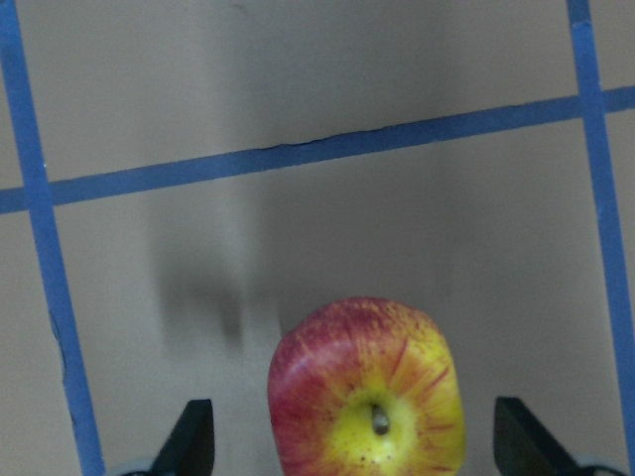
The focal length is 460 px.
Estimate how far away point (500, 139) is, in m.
0.197
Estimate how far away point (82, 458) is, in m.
0.197
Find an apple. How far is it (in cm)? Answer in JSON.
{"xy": [364, 399], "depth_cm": 14.4}
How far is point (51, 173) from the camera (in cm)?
19.0
